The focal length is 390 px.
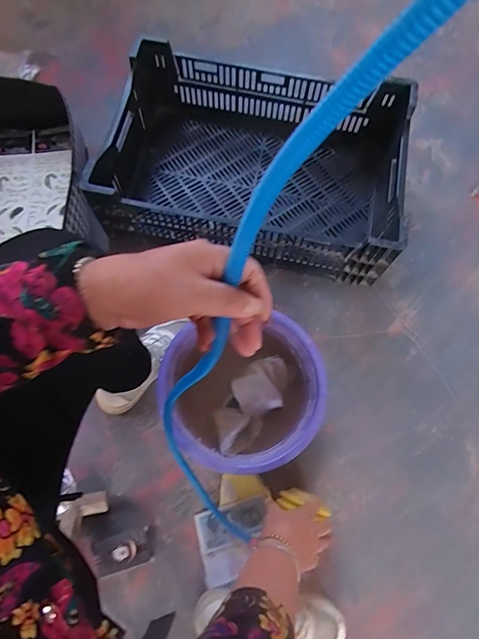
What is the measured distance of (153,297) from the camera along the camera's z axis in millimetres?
260

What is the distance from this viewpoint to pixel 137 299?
25.9cm

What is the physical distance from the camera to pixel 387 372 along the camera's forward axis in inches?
31.60

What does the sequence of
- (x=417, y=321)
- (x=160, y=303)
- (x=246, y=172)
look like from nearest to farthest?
(x=160, y=303) < (x=417, y=321) < (x=246, y=172)

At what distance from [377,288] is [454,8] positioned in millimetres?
774

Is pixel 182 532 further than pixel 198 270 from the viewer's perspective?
Yes

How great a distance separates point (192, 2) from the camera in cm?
110.1

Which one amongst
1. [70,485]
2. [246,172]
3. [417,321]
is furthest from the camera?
[246,172]

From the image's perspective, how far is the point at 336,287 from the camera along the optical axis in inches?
33.50

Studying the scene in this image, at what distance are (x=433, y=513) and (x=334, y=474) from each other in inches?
7.73

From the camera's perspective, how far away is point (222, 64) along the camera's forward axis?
0.833 meters

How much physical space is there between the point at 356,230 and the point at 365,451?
1.618 ft

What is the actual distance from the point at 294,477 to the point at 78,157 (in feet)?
2.389

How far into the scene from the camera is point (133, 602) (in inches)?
25.98

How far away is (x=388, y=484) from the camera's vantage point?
739mm

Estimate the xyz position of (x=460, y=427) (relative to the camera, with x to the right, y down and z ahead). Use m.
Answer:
(0.445, 0.218, 0.777)

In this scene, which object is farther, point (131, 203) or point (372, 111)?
point (372, 111)

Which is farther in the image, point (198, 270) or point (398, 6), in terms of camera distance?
point (398, 6)

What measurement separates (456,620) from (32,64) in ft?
4.952

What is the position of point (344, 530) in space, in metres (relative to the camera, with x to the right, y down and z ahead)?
(0.193, 0.388, 0.710)

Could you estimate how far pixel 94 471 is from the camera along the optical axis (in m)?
0.726

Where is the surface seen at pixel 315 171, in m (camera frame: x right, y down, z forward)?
(0.183, -0.359, 0.938)

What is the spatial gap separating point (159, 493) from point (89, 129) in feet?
3.224
